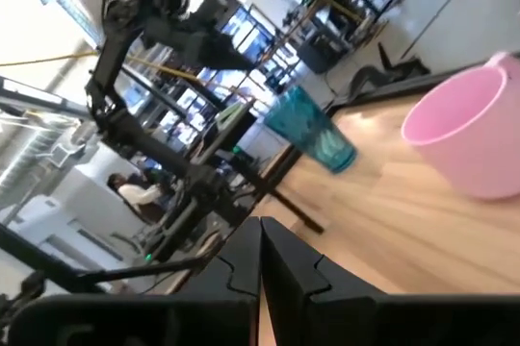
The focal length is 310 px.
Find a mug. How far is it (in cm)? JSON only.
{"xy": [472, 129], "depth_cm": 23.3}
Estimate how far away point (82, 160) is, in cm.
483.5
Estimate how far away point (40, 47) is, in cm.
357.0
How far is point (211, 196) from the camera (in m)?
0.738
